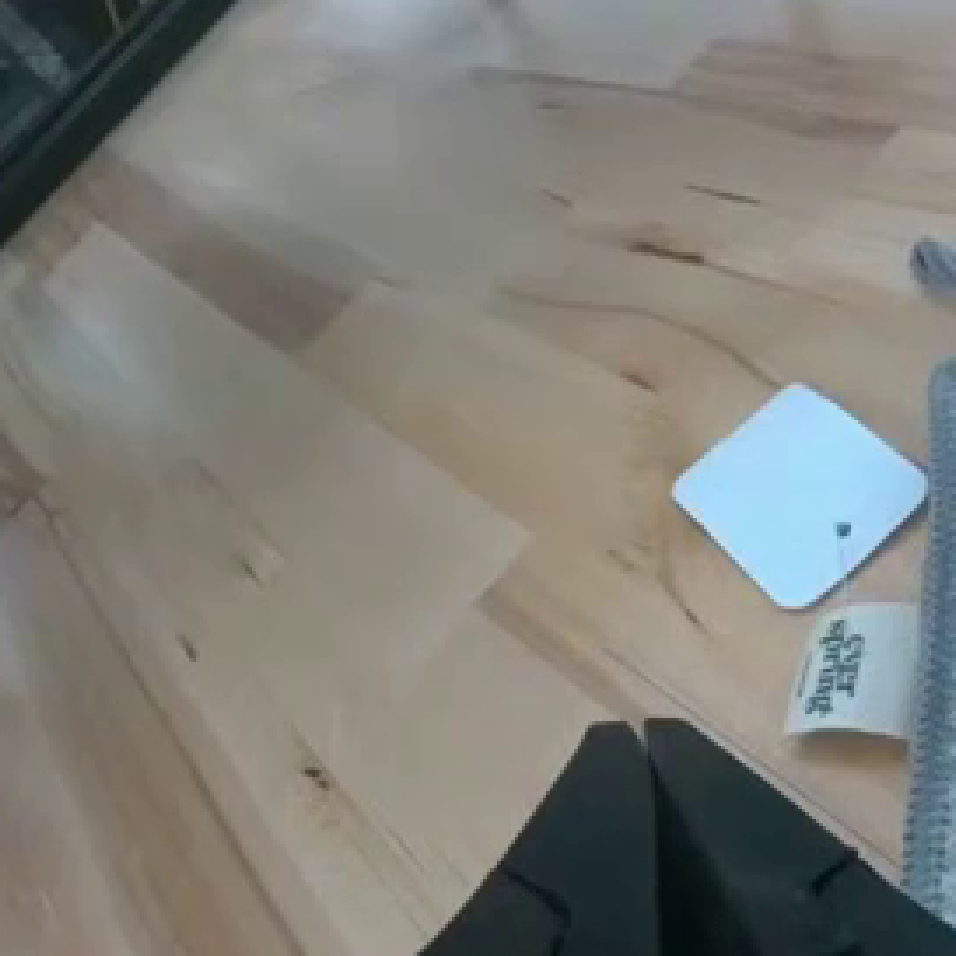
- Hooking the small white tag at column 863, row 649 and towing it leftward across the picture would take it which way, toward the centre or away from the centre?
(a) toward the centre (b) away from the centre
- a
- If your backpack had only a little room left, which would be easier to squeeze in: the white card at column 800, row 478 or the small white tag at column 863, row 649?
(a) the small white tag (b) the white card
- a
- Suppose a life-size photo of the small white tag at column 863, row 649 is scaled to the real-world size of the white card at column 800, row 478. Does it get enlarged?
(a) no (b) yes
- b
